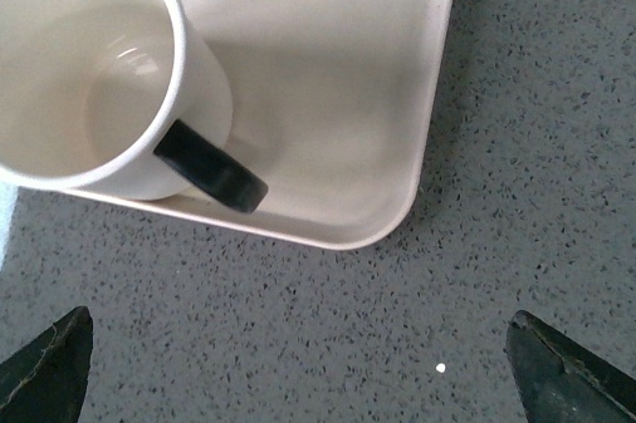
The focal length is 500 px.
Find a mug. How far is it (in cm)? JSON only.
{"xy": [89, 87], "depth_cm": 26.5}
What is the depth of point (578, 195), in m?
0.221
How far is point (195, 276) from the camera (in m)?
0.251
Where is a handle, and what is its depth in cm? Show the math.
Position in the image: (201, 162)
Edges: (164, 136), (258, 204)
Apparent size = √((258 - 164)² + (204 - 136)²) = 116 px
True size ≈ 4.5 cm
Distance from the camera = focal length · true size / apparent size = 500 · 4.5 / 116 = 19.4 cm
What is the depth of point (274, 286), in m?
0.243
